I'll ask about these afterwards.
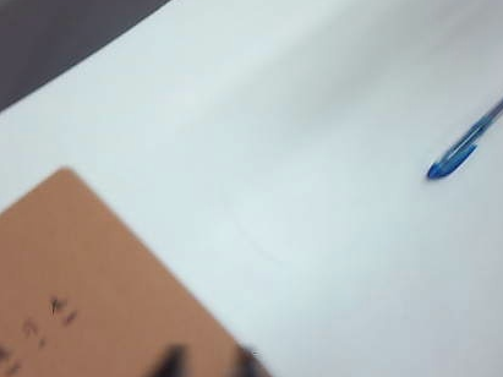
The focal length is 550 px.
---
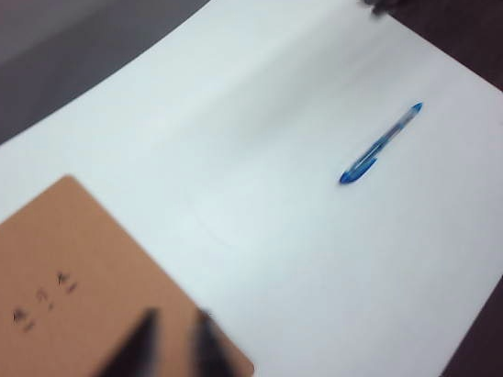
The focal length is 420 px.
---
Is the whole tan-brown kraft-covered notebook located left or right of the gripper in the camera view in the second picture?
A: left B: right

A

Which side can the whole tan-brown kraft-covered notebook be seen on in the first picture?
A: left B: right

A

